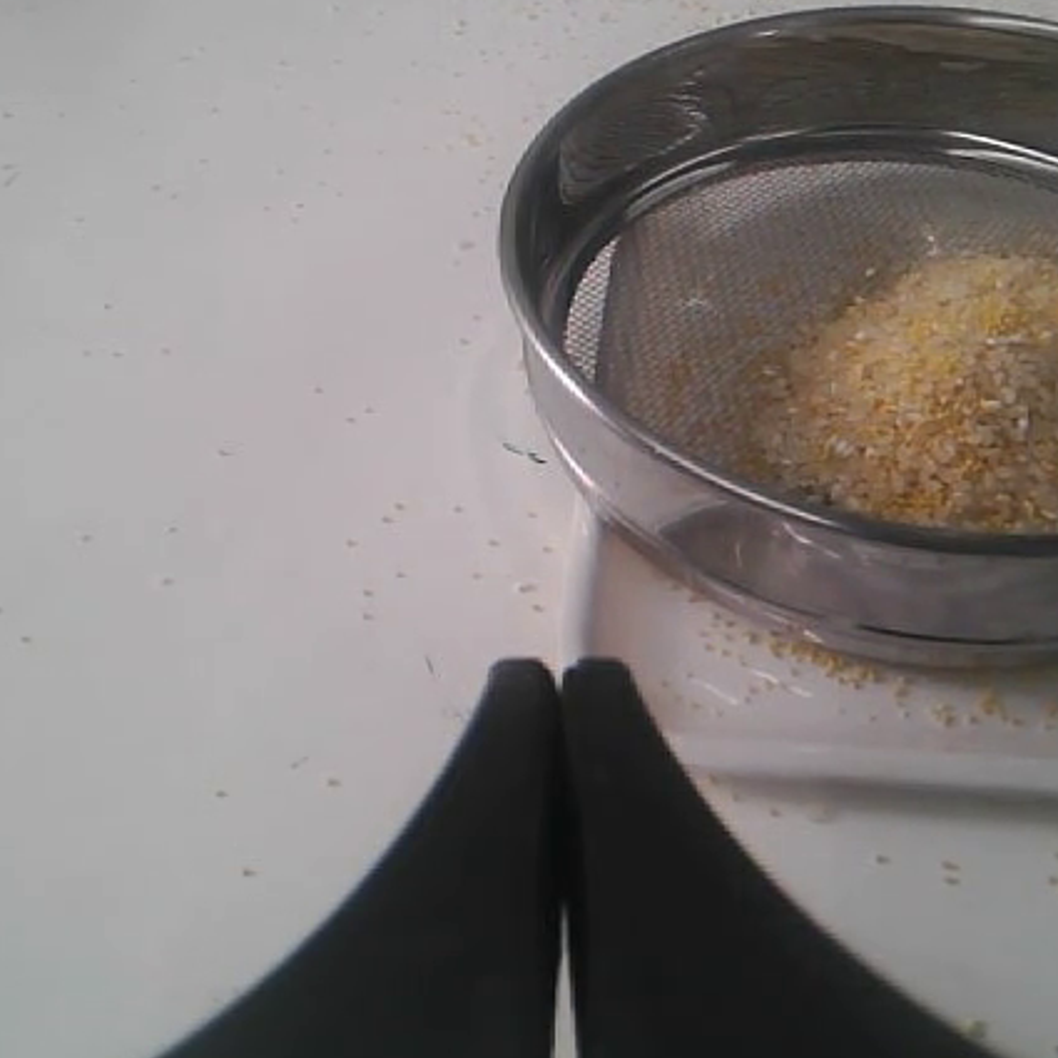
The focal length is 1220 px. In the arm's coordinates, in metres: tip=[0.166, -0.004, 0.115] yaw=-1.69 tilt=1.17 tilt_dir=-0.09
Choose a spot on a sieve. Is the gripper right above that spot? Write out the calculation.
Sieve: at (593, 414)
Spot straight below the gripper: below the image
Error right in the image ≈ 0.006 m
Error up in the image ≈ 0.126 m
Image right, in the arm's axes = (cos(yaw), sin(yaw)) = (cos(-1.69), sin(-1.69)) = (-0.119, -0.993)
Image up, in the arm's axes = (-sin(yaw), cos(yaw)) = (0.993, -0.119)
Move = error right × image right + error up × image up = 0.006 × (-0.119, -0.993) + 0.126 × (0.993, -0.119) = (0.124, -0.021) m
New position = tip + move = (0.166, -0.004) + (0.124, -0.021) = (0.290, -0.025) m
Length of the move = √(0.124² + (-0.021)²) = 0.126 m
Lined up (within 0.02 m)? 0.126 ≥ 0.02, so no
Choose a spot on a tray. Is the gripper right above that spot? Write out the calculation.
Tray: at (942, 715)
Spot straight below the gripper: below the image
Error right in the image ≈ 0.076 m
Error up in the image ≈ 0.081 m
Image right, in the arm's axes = (cos(yaw), sin(yaw)) = (cos(-1.69), sin(-1.69)) = (-0.119, -0.993)
Image up, in the arm's axes = (-sin(yaw), cos(yaw)) = (0.993, -0.119)
Move = error right × image right + error up × image up = 0.076 × (-0.119, -0.993) + 0.081 × (0.993, -0.119) = (0.071, -0.085) m
New position = tip + move = (0.166, -0.004) + (0.071, -0.085) = (0.237, -0.089) m
Length of the move = √(0.071² + (-0.085)²) = 0.111 m
Lined up (within 0.02 m)? 0.111 ≥ 0.02, so no
